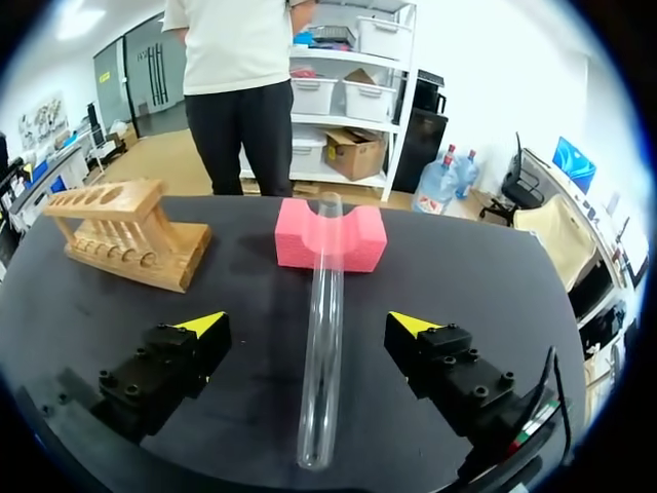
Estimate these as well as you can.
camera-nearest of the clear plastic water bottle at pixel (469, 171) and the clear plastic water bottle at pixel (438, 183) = clear plastic water bottle at pixel (438, 183)
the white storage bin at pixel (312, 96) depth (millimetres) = 1022
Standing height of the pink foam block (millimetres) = 40
